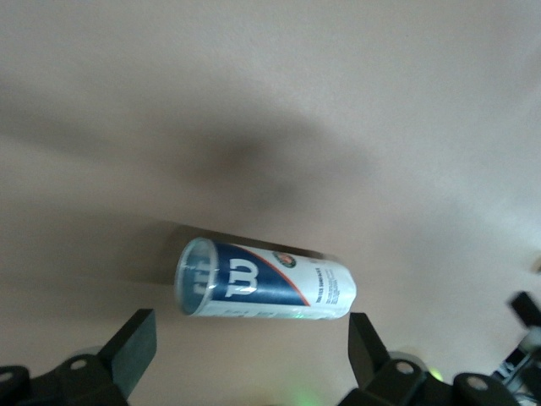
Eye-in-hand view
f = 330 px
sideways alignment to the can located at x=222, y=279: Left 3.3 cm
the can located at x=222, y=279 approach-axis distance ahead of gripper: 11.3 cm
